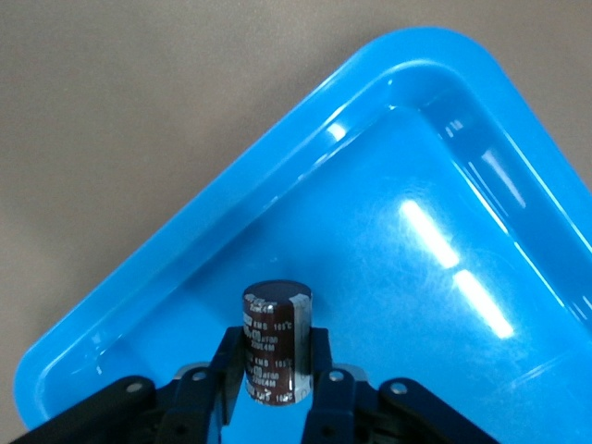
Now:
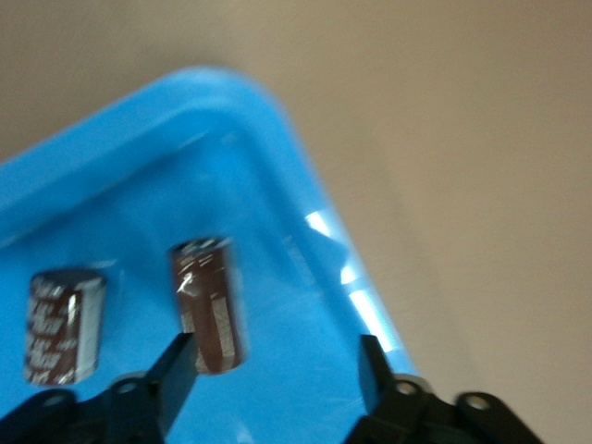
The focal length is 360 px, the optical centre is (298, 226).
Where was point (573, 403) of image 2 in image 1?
out of view
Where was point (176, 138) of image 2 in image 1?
[359, 124]
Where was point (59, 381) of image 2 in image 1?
[282, 400]
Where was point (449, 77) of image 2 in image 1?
out of view
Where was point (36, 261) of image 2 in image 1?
[232, 281]
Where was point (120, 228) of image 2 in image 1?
[308, 235]
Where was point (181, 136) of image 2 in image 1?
[365, 121]
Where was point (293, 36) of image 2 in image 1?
out of view
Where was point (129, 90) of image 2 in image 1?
[297, 87]
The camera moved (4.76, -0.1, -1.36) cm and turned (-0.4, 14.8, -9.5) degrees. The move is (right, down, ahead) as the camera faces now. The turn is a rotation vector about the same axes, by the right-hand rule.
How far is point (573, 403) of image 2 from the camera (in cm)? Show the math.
Match in image 1: out of view, so can't triangulate
Estimated depth ≈ 24.8 cm
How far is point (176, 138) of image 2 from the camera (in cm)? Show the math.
Match in image 1: (359, 124)
Lens distortion: small
Corrected for the turn = (359, 124) rotated by (0.4, -14.8, 9.5) degrees = (282, 127)
Parallax in x = 282 - 176 = 106 px
Pixels from centre = 282 - 298 = -16 px
Depth = (focal length × move right - pixels from centre × move ahead) / parallax = (360 × 4.76 - (-16) × (-1.36)) / 106 = (1713.6 - 21.76) / 106 = 1691.84 / 106 = 16.0 cm
